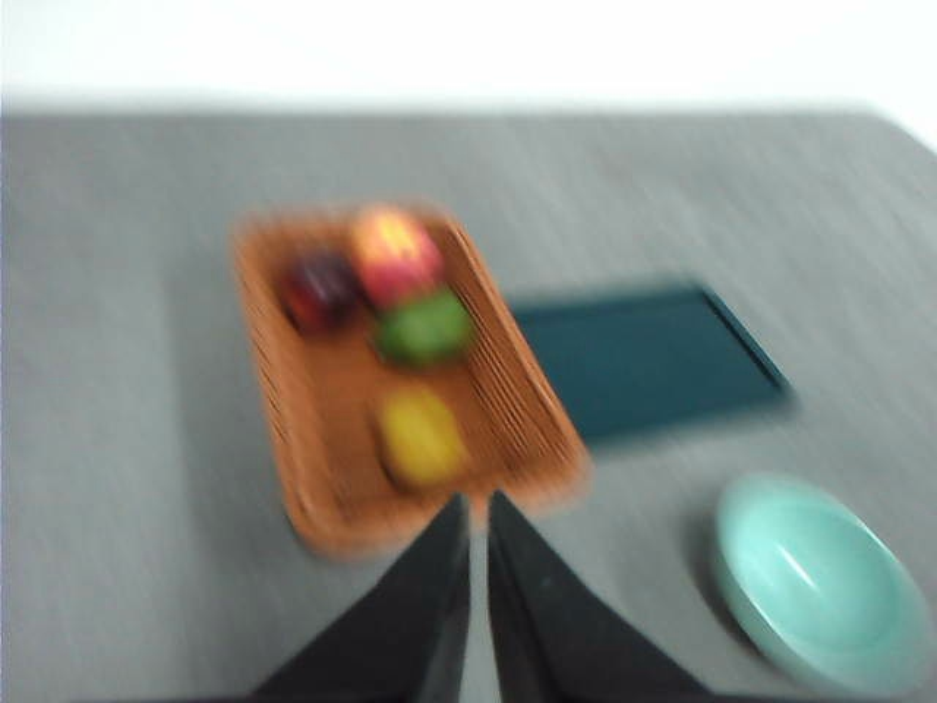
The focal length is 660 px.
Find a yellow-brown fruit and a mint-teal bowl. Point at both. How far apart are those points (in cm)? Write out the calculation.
Yellow-brown fruit: pixel (422, 437), depth ≈ 43.8 cm
Mint-teal bowl: pixel (820, 579), depth ≈ 46.8 cm
Difference across the image ≈ 29.5 cm
Depth difference = 46.8 - 43.8 = 3.0 cm
Distance = sqrt(difference across the image^2 + depth difference^2) = sqrt(29.5^2 + 3.0^2) = 29.7 cm
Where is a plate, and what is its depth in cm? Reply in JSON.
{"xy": [644, 359], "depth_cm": 60.6}
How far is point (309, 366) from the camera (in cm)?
52.1
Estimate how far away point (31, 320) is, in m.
0.518
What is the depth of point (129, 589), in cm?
39.2
